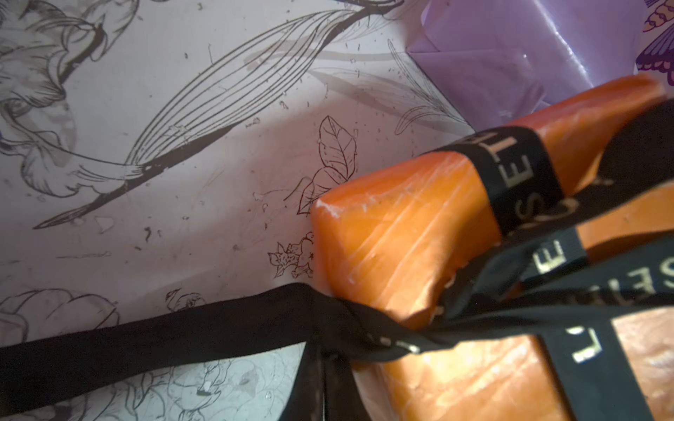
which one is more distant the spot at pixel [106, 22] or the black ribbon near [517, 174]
The spot at pixel [106, 22]
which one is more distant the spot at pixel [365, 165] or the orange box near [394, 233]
The spot at pixel [365, 165]
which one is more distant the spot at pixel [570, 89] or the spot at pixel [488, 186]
The spot at pixel [570, 89]
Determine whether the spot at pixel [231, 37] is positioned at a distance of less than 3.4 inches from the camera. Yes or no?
No
